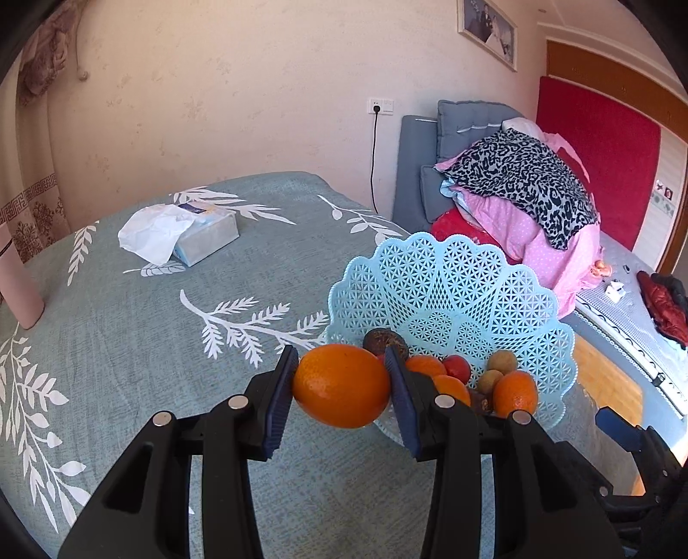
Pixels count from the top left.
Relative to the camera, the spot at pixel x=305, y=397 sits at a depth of 0.096 m.
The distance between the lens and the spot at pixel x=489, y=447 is 0.061 m.
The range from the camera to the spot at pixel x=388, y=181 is 1.490 m.
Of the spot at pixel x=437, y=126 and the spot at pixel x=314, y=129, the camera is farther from the spot at pixel x=437, y=126.
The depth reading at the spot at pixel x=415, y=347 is 0.227 m.
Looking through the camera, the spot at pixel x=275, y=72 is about 0.815 m away.
